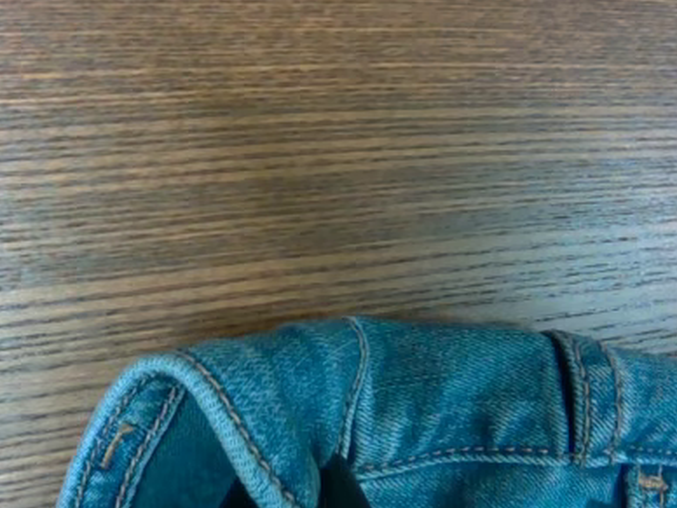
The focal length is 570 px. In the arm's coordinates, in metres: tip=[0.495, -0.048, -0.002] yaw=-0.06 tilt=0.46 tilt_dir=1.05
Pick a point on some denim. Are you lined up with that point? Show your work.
Denim: at (576, 466)
Spot straight below the gripper: (295, 482)
Gap right in the image ≈ 0.058 m
Gap up in the image ≈ -0.004 m
Image right, in the arm's axes = (cos(yaw), sin(yaw)) = (cos(-0.06), sin(-0.06)) = (0.998, -0.060)
Image up, in the arm's axes = (-sin(yaw), cos(yaw)) = (0.060, 0.998)
Move = gap right * image right + gap up * image up = 0.058 * (0.998, -0.060) + (-0.004) * (0.060, 0.998) = (0.058, -0.007) m
New position = tip + move = (0.495, -0.048) + (0.058, -0.007) = (0.553, -0.055) m
Length of the move = sqrt(0.058^2 + (-0.007)^2) = 0.058 m
Lined up (within 0.02 m)? 0.058 >= 0.02, so no
